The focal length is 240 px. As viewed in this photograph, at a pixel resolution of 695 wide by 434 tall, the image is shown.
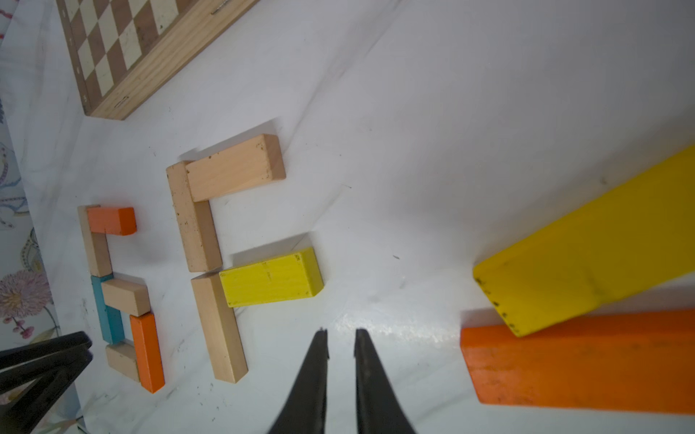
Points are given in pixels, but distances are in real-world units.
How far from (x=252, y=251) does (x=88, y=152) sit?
0.970 feet

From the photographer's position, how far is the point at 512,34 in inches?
4.13

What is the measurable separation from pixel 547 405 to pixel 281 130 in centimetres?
19.3

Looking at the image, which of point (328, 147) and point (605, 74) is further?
point (328, 147)

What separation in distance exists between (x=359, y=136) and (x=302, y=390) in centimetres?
11.6

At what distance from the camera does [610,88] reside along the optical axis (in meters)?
0.093

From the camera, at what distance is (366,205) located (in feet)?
0.478

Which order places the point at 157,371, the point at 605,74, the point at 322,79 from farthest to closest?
the point at 157,371, the point at 322,79, the point at 605,74

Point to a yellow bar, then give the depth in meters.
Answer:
[587, 254], 0.092 meters

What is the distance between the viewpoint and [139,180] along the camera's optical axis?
0.262 m

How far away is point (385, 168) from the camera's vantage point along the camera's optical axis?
0.138 meters

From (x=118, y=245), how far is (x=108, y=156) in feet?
0.339

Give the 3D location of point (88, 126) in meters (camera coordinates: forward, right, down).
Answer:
(0.303, -0.315, -0.095)

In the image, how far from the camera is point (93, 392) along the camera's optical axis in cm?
42.0

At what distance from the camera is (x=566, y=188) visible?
0.103 metres

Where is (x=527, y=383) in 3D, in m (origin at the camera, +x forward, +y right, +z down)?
(0.106, 0.083, 0.072)

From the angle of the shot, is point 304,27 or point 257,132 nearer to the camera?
point 304,27

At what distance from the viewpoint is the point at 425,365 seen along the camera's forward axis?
14.2cm
